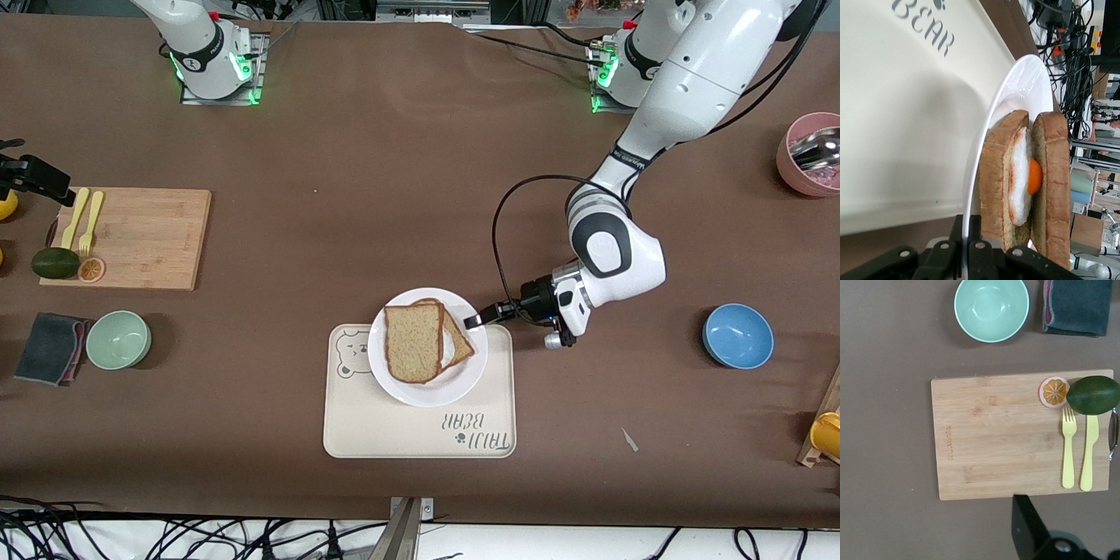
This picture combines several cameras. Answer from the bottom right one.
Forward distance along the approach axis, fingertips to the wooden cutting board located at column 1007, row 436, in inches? The wooden cutting board located at column 1007, row 436 is 15.8in ahead.
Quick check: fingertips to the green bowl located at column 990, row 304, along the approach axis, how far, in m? 0.385m forward.
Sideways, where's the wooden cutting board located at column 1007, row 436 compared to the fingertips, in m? That's 0.130m right.
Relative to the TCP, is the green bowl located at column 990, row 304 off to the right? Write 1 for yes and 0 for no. 1
